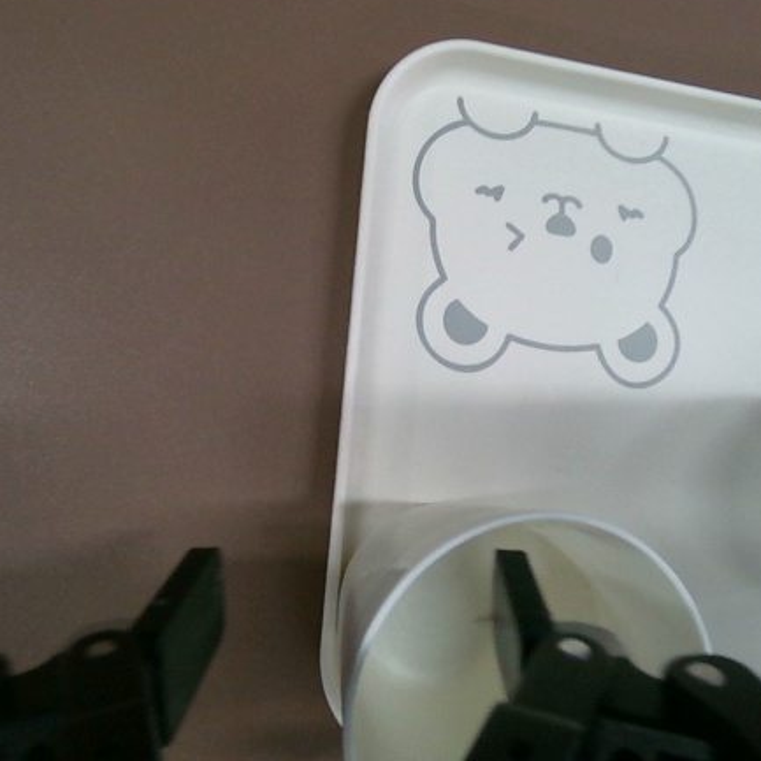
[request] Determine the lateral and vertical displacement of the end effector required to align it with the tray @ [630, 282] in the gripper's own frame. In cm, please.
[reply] right: 9.0 and up: 7.8
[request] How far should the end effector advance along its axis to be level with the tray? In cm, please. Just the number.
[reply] 7.7
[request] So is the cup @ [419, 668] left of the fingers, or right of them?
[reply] right
